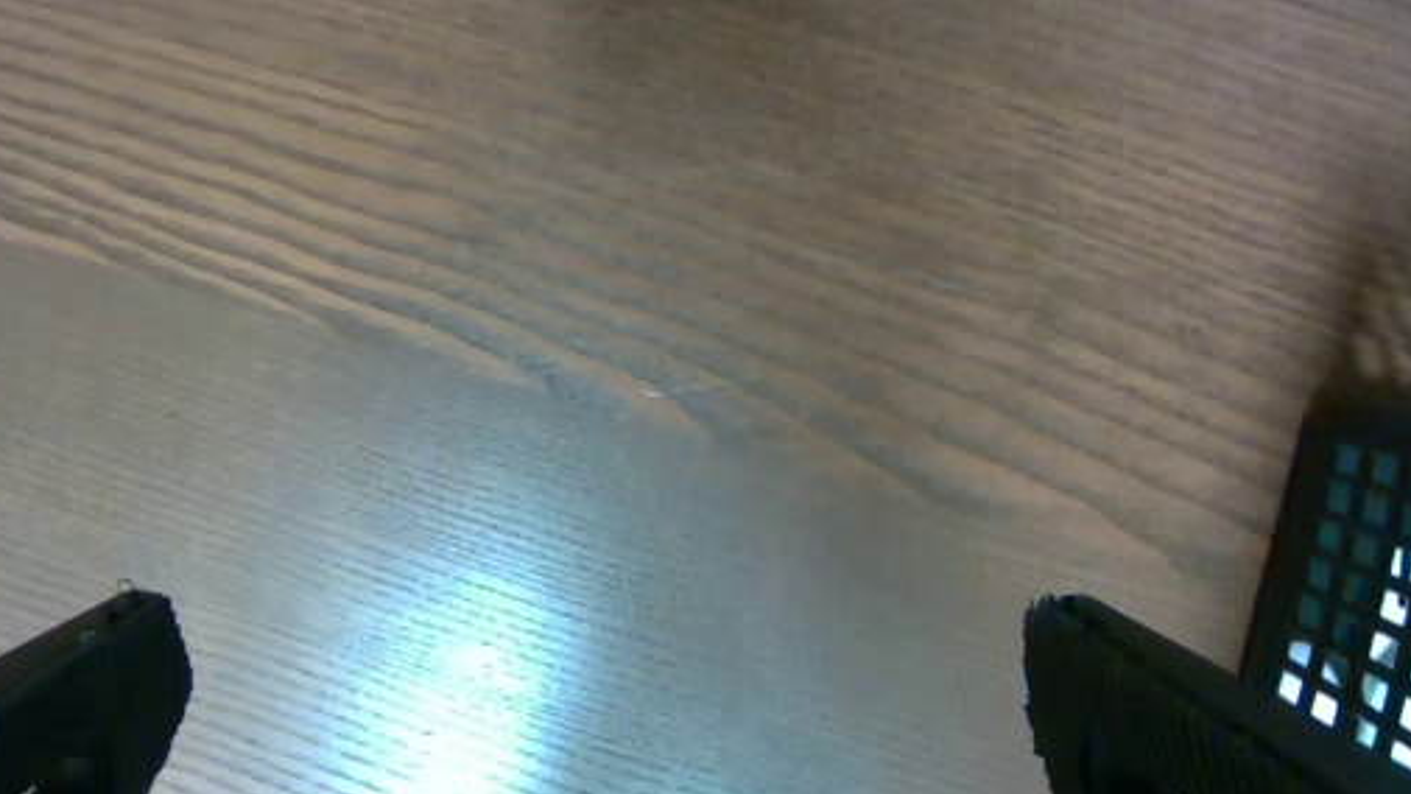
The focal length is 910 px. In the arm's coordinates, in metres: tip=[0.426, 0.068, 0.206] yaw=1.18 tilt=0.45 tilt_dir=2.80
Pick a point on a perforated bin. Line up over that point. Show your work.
Perforated bin: at (1364, 627)
Where the gripper would land: (603, 416)
Gap right in the picture ≈ 0.233 m
Gap up in the picture ≈ -0.058 m
Picture right, in the arm's axes = (cos(yaw), sin(yaw)) = (cos(1.18), sin(1.18)) = (0.381, 0.925)
Picture up, in the arm's axes = (-sin(yaw), cos(yaw)) = (-0.925, 0.381)
Move = gap right × picture right + gap up × picture up = 0.233 × (0.381, 0.925) + (-0.058) × (-0.925, 0.381) = (0.142, 0.193) m
Target = tip + move = (0.426, 0.068) + (0.142, 0.193) = (0.568, 0.261) m
Length of the move = √(0.142² + 0.193²) = 0.240 m
Lined up before the move (within 0.02 m)? 0.240 ≥ 0.02, so no
